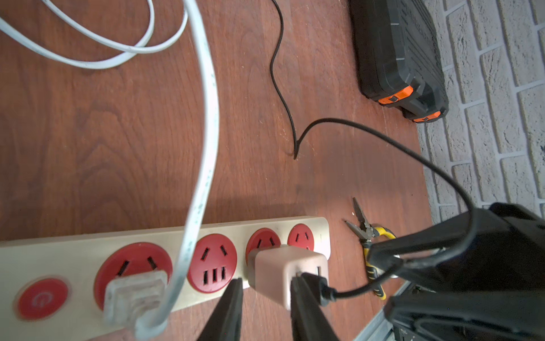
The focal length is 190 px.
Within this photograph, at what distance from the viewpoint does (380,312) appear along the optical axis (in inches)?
12.48

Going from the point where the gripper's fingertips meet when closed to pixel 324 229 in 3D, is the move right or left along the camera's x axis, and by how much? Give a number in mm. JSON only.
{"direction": "right", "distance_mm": 60}

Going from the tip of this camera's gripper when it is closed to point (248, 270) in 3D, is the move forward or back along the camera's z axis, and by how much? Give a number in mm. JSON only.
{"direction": "forward", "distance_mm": 42}

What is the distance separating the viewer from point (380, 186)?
14.80 inches

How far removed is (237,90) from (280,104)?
58mm

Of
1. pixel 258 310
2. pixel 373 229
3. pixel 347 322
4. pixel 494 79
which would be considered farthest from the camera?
pixel 494 79

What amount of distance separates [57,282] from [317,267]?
0.133 m

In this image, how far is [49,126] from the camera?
110mm

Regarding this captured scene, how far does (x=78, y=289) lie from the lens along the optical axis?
0.090m

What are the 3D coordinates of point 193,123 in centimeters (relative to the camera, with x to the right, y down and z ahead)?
(-6.4, -4.1, 16.1)

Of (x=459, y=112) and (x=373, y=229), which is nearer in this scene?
(x=373, y=229)

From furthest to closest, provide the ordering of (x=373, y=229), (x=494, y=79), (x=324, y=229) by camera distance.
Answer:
(x=494, y=79), (x=373, y=229), (x=324, y=229)

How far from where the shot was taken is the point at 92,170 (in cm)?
11.9

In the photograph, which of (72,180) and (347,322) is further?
(347,322)

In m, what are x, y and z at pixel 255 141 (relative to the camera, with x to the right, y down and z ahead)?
(-0.014, -0.032, 0.198)

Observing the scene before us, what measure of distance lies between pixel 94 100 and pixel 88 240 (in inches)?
3.35

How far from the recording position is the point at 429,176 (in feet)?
1.981

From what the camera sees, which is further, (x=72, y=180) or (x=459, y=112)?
(x=459, y=112)

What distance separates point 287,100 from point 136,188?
0.598ft

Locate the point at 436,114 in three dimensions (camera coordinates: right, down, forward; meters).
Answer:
(0.430, -0.146, 0.488)

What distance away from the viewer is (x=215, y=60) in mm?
181

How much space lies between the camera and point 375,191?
35.8 cm

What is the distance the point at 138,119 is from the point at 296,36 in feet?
0.759

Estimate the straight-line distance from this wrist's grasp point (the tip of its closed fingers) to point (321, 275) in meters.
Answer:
0.044

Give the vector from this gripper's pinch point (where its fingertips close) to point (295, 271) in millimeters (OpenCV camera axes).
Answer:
(16, 3, 18)

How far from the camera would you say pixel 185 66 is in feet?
0.533

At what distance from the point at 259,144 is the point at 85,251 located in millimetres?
149
